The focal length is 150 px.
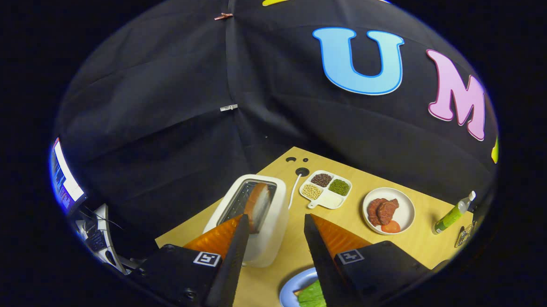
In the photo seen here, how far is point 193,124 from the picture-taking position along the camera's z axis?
706mm

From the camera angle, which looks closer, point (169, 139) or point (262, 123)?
point (169, 139)

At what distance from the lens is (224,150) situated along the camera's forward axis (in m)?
0.899

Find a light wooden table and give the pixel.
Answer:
(273, 259)

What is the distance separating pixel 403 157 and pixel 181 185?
107.7 cm

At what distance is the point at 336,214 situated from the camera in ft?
1.325

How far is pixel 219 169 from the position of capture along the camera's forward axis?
906 mm

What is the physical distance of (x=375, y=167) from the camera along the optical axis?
0.545 meters

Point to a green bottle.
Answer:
(453, 215)

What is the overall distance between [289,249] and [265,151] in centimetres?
74.4

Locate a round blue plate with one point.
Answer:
(288,296)

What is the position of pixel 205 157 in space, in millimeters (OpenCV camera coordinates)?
(-389, 27, 813)

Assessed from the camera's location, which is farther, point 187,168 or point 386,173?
point 187,168

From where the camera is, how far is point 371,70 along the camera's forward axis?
355 mm

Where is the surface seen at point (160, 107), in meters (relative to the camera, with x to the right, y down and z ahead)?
(-0.522, -0.246, 0.538)

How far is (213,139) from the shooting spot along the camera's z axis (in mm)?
820

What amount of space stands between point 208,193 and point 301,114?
0.760 metres

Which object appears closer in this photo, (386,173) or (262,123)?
(386,173)

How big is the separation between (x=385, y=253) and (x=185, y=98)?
84.2cm

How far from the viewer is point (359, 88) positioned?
42.7cm
